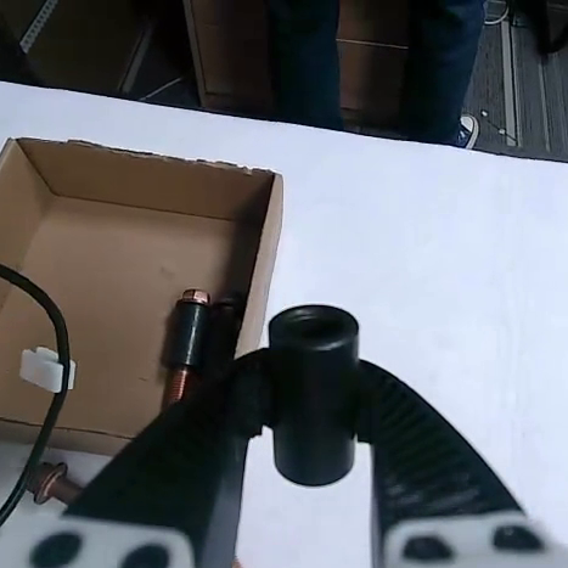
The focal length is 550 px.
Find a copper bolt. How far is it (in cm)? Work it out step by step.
Pixel: (49, 483)
Opposite edges: (55, 465), (55, 498)
Apparent size = 498 − 465 = 33 px
Real size ≈ 1.5 cm
Depth = focal length × real size ÷ apparent size = 550 × 1.5 ÷ 33 = 25.0 cm
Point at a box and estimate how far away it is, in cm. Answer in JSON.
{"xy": [114, 230], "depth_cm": 34.0}
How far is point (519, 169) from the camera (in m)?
0.380
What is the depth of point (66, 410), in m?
0.286
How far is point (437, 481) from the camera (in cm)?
9.2
